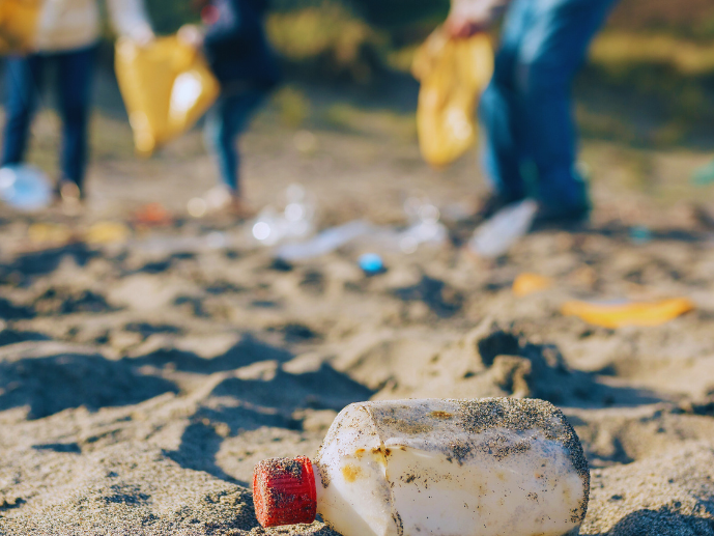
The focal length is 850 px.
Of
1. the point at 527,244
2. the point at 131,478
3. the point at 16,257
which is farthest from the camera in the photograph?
the point at 527,244

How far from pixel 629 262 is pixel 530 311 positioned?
912mm

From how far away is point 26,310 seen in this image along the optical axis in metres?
2.14

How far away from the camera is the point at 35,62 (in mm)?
3621

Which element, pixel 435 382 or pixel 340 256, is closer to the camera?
pixel 435 382

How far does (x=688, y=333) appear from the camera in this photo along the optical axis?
7.26 ft

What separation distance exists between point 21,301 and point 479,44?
231cm

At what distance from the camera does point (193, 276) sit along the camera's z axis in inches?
103

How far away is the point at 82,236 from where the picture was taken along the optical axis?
3141 mm

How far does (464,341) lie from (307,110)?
646 cm

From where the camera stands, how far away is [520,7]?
12.4 feet

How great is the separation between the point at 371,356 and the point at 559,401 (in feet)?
1.37

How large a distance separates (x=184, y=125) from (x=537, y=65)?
61.8 inches

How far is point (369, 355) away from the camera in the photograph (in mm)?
1882

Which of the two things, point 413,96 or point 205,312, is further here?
point 413,96

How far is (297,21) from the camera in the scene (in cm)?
1028

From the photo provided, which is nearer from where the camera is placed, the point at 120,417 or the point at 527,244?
the point at 120,417

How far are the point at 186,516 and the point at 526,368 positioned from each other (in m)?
0.75

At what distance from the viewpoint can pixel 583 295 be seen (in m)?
2.67

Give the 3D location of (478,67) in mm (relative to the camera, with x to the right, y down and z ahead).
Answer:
(530, -880, 3725)

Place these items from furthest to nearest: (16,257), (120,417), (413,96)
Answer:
(413,96) > (16,257) > (120,417)

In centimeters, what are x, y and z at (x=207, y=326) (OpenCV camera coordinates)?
(-38, 15, 212)

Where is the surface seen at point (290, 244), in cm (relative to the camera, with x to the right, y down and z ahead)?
(-26, -9, 326)
